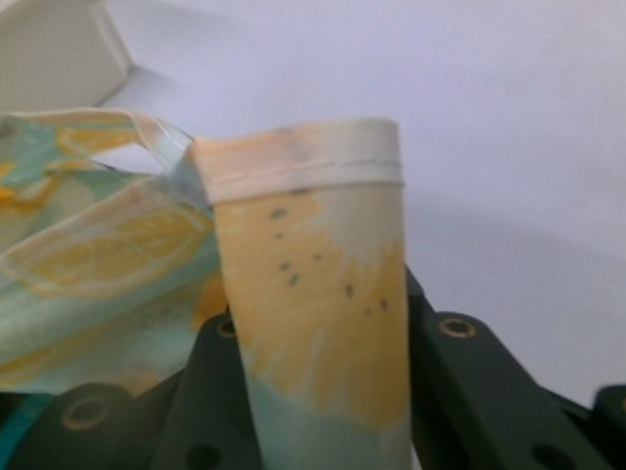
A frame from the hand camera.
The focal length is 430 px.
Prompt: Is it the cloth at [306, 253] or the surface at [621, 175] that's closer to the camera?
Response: the cloth at [306, 253]

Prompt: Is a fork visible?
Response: no

